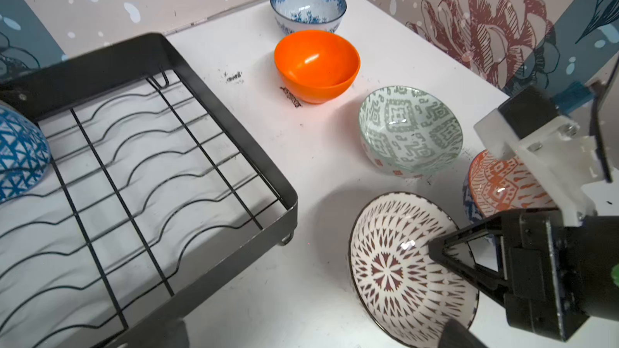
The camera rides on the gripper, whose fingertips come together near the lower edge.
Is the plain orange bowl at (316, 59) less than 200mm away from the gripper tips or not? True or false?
False.
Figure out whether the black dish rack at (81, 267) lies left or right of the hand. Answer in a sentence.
I'm going with left.
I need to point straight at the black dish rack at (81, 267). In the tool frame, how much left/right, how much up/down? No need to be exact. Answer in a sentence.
Go 211mm left and 86mm down.
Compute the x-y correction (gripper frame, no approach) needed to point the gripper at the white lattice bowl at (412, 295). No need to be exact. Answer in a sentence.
Move the gripper 93mm right and 108mm down.
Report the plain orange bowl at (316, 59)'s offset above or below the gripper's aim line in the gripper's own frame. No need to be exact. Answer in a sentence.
Shift 66mm up.
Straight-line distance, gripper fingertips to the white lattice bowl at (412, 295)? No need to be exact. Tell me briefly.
Around 179mm, I'd say.
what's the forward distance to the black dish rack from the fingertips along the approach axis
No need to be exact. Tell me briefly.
119mm more.
